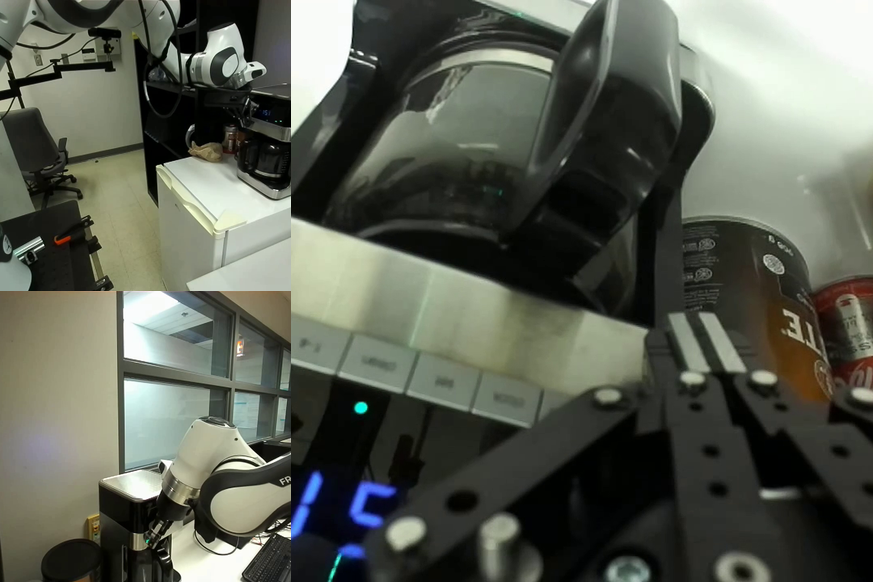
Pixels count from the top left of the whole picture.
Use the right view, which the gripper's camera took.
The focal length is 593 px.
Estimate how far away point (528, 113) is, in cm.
28.0
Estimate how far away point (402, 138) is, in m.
0.272
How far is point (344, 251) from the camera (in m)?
0.174
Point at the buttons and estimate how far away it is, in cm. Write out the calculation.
Position in the image: (378, 361)
Edge pixels: (346, 354), (410, 373)
Span in pixels = √((410 − 346)² + (373 − 354)²) = 67 px
Physical span ≈ 1.6 cm
Depth = focal length × physical span ÷ span in pixels = 593 × 1.6 ÷ 67 = 14.2 cm
